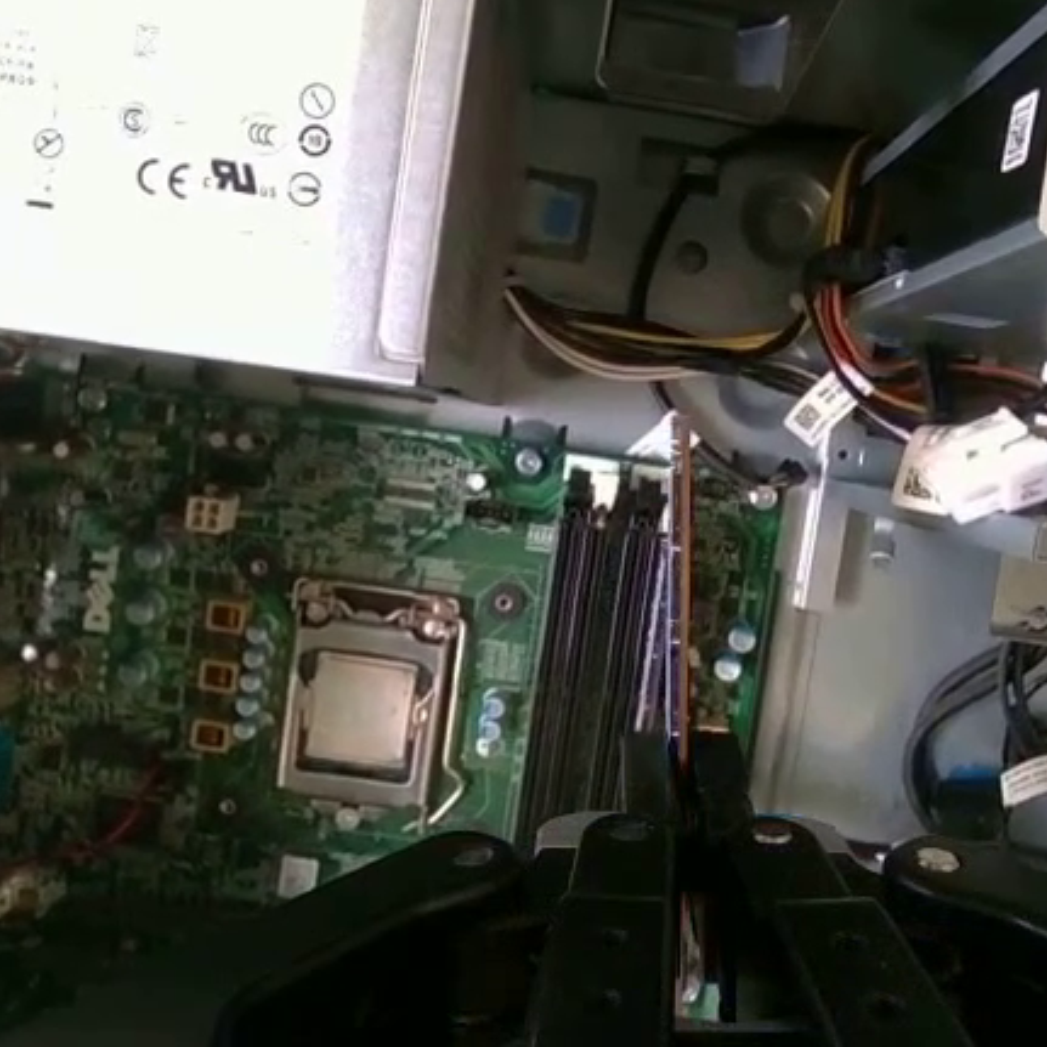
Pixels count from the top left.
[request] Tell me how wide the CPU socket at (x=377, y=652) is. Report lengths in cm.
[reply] 4.9 cm
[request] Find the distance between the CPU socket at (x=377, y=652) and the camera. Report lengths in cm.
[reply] 29.0 cm
